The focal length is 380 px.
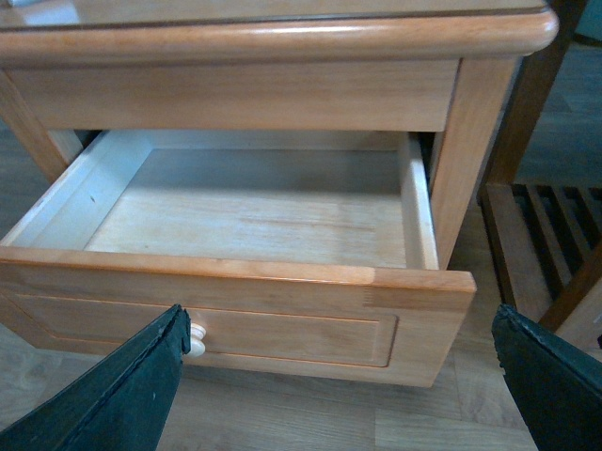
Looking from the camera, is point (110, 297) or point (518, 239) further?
point (518, 239)

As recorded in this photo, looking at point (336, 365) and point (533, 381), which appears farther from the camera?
point (336, 365)

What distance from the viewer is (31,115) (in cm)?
35.1

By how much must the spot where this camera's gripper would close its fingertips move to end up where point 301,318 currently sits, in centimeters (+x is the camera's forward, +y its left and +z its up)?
(15.2, 0.8, -3.7)

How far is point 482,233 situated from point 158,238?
0.627m

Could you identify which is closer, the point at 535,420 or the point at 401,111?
the point at 535,420

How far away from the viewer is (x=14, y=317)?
313mm

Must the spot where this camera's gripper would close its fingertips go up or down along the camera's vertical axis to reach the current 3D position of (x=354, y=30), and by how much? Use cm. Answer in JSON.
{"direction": "up", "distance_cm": 15.8}

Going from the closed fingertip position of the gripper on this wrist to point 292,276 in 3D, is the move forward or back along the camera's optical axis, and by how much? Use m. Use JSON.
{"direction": "forward", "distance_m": 0.125}

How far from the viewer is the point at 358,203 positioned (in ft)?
1.370

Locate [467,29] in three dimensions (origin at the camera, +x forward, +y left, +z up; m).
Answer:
(0.242, -0.108, 0.131)

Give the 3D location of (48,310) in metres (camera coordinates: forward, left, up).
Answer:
(0.295, 0.201, -0.064)

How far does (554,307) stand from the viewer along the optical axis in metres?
0.460

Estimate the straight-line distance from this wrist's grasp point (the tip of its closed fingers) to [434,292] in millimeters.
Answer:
133

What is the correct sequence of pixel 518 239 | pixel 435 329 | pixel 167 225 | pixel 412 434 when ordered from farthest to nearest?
pixel 518 239 → pixel 412 434 → pixel 167 225 → pixel 435 329

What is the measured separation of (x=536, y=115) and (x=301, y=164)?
461 millimetres

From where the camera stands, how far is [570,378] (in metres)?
0.074

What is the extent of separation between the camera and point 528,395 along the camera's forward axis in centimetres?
8.6

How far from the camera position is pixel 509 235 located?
677mm

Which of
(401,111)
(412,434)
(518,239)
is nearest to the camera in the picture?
(401,111)

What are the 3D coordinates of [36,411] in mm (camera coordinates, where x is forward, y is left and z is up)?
(63, 45, -31)

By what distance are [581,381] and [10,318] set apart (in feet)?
1.282

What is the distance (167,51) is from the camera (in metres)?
0.274

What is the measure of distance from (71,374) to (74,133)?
0.443 meters

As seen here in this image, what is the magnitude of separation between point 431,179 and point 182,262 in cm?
24.2

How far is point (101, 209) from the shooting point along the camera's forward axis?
0.425m
